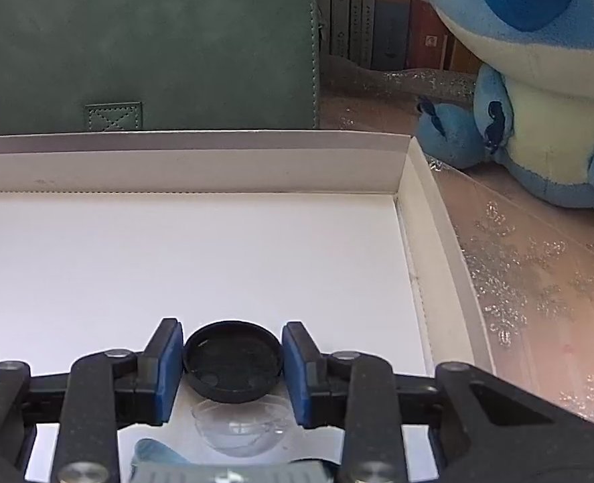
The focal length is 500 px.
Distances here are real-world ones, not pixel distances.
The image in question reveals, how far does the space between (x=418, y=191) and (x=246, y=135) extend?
0.262 ft

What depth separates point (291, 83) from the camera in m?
0.240

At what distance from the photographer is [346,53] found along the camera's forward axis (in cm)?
31.8

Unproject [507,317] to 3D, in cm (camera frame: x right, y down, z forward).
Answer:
(8.7, 3.2, 19.2)

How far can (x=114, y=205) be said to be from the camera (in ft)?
0.734

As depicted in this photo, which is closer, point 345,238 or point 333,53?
point 345,238

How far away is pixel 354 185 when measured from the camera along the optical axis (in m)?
0.231

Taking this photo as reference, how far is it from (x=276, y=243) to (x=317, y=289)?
0.029 m

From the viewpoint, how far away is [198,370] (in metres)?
0.144

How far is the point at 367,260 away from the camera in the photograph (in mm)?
206

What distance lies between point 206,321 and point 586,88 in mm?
184

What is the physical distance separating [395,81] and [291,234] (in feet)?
0.417

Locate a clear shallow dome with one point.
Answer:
[240,429]

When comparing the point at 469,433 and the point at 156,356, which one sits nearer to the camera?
the point at 469,433

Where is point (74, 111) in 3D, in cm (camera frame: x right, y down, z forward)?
(-11.6, -6.8, 23.7)

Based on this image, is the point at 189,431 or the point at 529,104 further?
the point at 529,104

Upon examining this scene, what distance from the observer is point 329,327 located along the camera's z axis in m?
0.184

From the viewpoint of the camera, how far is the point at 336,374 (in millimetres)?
103
